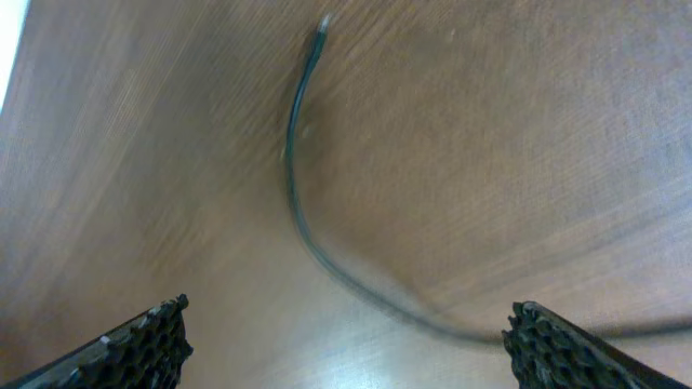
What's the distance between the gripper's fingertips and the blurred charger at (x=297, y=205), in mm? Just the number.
176

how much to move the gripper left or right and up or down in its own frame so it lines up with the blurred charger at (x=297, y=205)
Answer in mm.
35 left; 48 down

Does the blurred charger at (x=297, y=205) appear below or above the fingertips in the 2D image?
above

